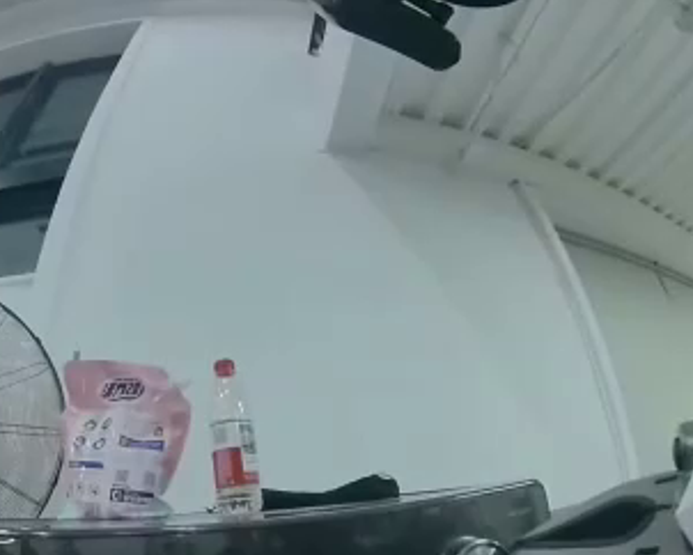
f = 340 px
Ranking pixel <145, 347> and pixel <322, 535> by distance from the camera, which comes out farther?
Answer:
pixel <145, 347>
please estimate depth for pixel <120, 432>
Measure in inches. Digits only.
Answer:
15.2
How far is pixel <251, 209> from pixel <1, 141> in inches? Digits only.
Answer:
85.7
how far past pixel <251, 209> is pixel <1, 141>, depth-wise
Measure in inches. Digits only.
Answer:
17.2
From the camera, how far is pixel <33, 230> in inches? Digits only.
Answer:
58.5
